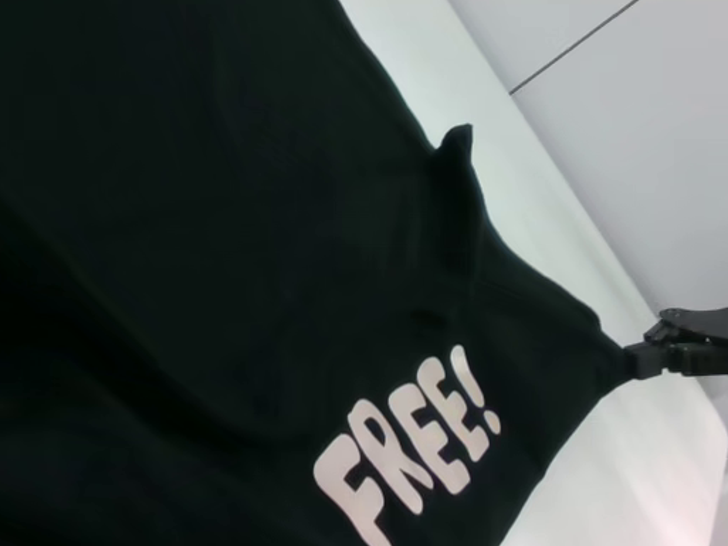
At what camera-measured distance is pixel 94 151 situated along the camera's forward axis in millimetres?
338

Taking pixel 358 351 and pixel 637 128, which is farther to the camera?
pixel 637 128

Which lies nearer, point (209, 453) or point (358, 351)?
point (209, 453)

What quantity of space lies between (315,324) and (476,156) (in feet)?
1.207

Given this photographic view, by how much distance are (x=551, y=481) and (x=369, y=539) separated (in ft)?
0.591

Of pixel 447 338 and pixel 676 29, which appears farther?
pixel 676 29

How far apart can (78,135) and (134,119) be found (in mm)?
35

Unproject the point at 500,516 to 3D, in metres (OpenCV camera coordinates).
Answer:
(0.066, 0.119, 0.429)

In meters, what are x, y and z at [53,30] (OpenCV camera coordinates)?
(-0.128, -0.100, 0.352)

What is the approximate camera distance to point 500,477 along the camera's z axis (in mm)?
449

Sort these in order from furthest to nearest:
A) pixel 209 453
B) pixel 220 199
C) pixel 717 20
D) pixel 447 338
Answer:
pixel 717 20 > pixel 447 338 > pixel 220 199 > pixel 209 453

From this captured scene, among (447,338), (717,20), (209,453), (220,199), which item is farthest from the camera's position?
(717,20)

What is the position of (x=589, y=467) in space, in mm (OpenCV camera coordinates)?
(139, 120, 546)

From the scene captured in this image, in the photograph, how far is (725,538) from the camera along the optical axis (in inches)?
92.93

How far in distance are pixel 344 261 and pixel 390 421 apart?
0.085 metres

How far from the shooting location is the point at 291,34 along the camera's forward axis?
498mm

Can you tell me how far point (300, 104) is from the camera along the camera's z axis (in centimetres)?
47.1

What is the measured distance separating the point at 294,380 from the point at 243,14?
0.216m

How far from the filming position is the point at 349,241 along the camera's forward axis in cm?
44.6

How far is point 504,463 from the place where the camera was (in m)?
0.461

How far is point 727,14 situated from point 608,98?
13.2 cm

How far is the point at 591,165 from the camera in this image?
93.1 cm

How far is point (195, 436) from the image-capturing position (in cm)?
30.1
